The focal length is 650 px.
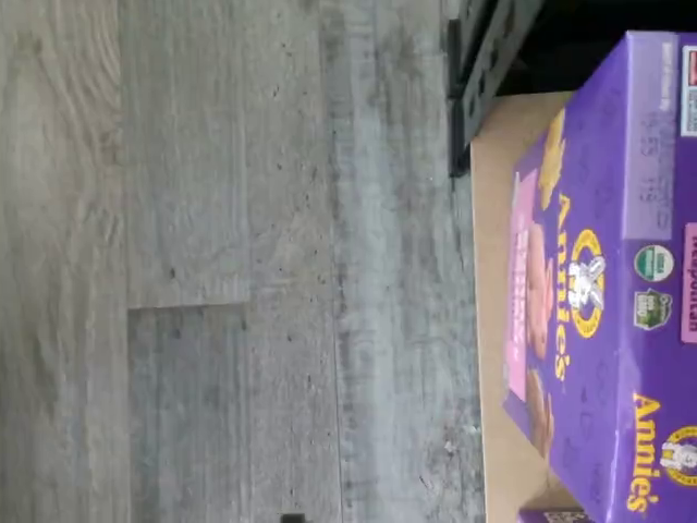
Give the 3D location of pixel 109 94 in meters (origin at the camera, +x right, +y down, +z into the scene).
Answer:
(-0.175, -0.126, 0.464)

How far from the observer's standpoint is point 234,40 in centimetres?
46.4

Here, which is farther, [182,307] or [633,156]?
[182,307]

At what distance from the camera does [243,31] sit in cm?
46.4

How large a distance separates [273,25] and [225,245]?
0.158 metres

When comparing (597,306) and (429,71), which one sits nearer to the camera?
(597,306)

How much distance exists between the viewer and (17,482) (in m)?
0.449

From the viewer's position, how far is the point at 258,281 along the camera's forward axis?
45.3 centimetres

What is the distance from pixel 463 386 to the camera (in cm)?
44.6

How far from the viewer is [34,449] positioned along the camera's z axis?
450 mm

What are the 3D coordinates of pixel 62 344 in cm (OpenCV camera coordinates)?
(-20.3, 4.9, 45.4)

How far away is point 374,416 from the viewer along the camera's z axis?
0.446m

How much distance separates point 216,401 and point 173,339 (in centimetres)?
5.2

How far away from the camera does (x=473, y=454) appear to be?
443 millimetres

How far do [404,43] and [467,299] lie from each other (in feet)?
0.604

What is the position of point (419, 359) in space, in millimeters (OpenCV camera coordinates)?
(42, 59, 448)

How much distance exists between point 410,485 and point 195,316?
0.185 meters

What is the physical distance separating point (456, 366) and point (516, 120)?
0.167m

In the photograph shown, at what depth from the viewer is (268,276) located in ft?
1.487

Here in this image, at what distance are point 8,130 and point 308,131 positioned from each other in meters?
0.212
